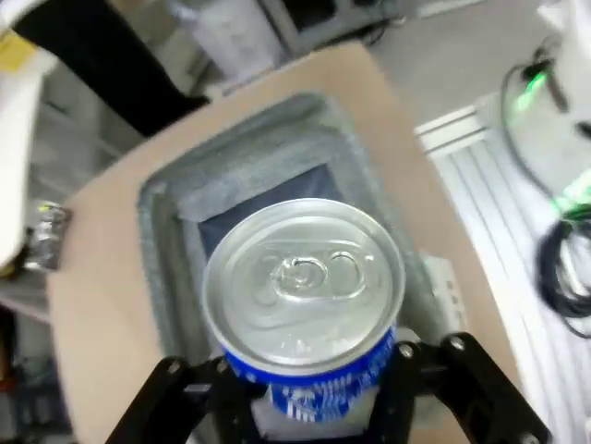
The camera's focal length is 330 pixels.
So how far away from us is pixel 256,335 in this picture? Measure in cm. 9 cm
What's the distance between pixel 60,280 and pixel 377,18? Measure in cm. 158 cm
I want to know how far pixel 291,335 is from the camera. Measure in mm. 92 mm
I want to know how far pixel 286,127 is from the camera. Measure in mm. 326 mm
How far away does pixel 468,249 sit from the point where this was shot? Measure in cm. 28 cm
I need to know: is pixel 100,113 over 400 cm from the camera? No
